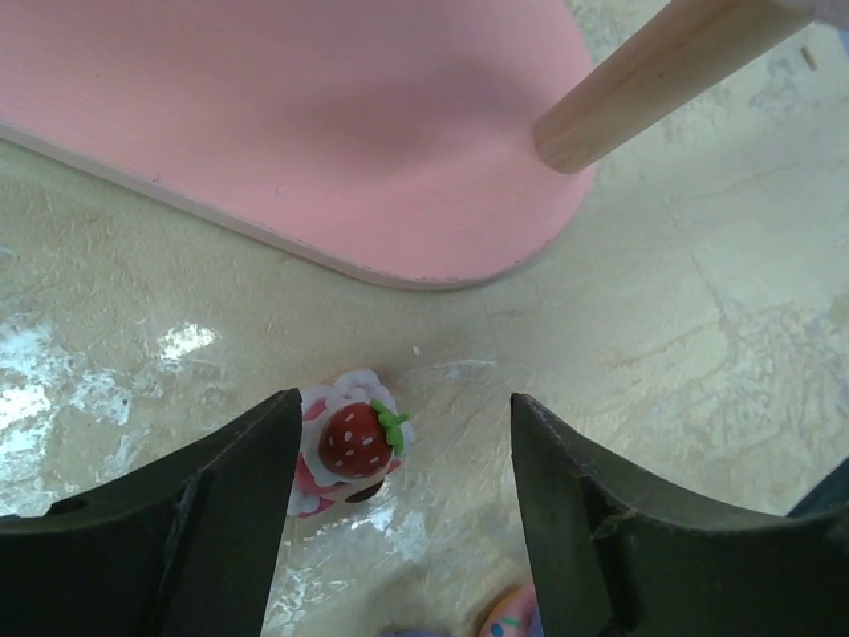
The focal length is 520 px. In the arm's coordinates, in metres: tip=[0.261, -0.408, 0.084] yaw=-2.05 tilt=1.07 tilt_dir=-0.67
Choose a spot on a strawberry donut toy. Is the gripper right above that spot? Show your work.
Strawberry donut toy: at (354, 441)
Where the gripper would land: (404, 408)
Offset right in the image ~ -0.015 m
Offset up in the image ~ -0.009 m
Image right, in the arm's axes = (cos(yaw), sin(yaw)) = (cos(-2.05), sin(-2.05)) = (-0.461, -0.887)
Image up, in the arm's axes = (-sin(yaw), cos(yaw)) = (0.887, -0.461)
Move = offset right * image right + offset up * image up = -0.015 * (-0.461, -0.887) + (-0.009) * (0.887, -0.461) = (-0.001, 0.017) m
Goal = tip + move = (0.261, -0.408) + (-0.001, 0.017) = (0.260, -0.391) m
Distance to move = sqrt((-0.001)**2 + 0.017**2) = 0.017 m
Lined up (within 0.02 m)? 0.017 < 0.02, so yes
